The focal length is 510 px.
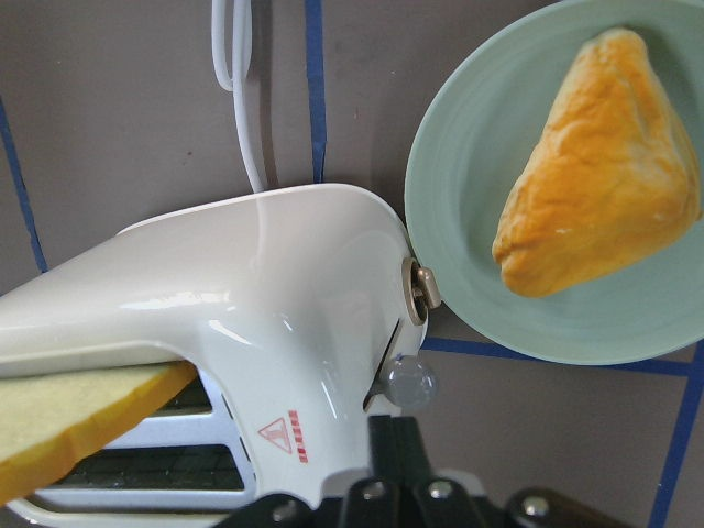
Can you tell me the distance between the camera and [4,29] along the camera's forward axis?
345 mm

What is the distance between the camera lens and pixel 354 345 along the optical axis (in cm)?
20.3

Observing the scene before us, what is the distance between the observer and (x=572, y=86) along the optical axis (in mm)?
243

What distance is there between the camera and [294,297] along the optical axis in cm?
19.6

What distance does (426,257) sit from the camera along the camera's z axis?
304mm

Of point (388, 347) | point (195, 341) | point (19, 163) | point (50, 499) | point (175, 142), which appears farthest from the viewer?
point (19, 163)

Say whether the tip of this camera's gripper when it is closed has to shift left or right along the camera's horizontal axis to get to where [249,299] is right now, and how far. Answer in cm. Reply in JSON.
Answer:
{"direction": "left", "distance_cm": 5.2}

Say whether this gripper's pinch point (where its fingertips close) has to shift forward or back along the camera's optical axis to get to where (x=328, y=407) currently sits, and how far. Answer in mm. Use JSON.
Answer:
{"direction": "forward", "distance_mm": 30}

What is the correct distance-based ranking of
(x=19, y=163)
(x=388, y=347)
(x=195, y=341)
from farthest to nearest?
(x=19, y=163)
(x=388, y=347)
(x=195, y=341)

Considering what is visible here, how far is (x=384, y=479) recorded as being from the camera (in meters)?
0.120

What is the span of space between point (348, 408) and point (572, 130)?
0.540 ft

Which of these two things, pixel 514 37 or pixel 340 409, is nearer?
pixel 340 409

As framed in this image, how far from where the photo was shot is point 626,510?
0.362 meters

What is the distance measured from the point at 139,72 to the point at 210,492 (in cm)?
26.1

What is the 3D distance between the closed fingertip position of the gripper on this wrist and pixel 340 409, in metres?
0.037

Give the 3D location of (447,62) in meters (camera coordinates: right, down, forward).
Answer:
(0.049, -0.110, 0.282)

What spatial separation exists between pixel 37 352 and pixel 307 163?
0.182 meters

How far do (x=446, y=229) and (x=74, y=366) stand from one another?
206 mm

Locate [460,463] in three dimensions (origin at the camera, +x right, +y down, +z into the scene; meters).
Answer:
(0.077, 0.153, 0.384)

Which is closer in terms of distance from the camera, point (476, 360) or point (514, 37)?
point (514, 37)

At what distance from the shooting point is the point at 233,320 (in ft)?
0.614

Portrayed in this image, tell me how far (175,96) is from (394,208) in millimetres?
160

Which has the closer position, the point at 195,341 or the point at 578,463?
the point at 195,341

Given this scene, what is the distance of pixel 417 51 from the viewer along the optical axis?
0.283 m

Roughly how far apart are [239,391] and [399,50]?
0.667 feet

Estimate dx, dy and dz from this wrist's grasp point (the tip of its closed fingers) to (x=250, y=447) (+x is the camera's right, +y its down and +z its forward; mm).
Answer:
(-55, 16, 46)

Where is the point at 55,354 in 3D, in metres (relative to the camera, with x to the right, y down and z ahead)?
(-0.127, 0.039, 0.212)
